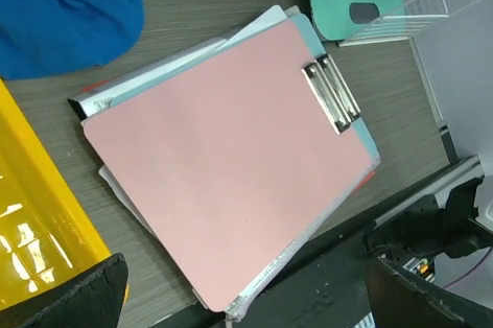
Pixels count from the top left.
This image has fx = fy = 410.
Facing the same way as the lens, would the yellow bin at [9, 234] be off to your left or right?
left
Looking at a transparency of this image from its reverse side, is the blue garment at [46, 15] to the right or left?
right
